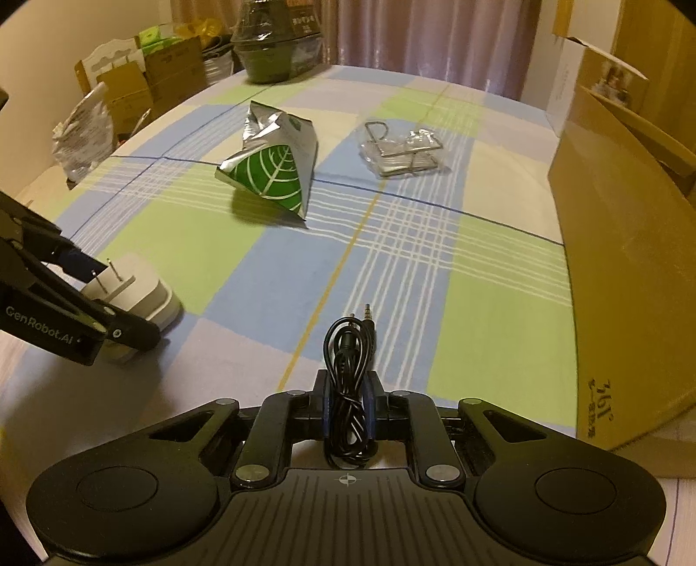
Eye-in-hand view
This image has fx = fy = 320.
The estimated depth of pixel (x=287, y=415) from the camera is 8 cm.
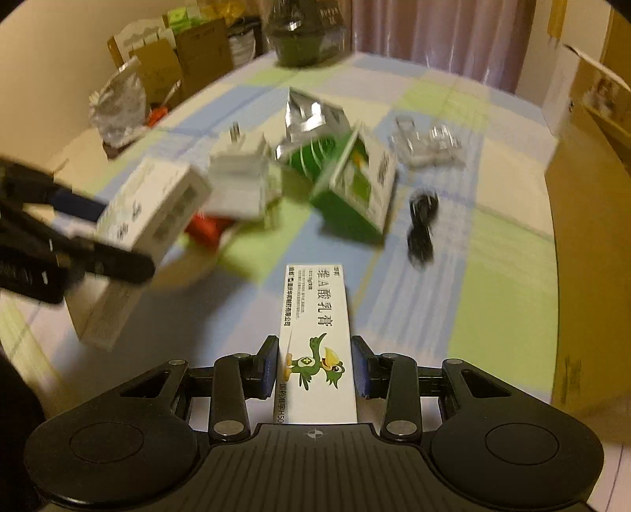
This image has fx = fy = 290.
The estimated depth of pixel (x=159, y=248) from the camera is 16 cm.
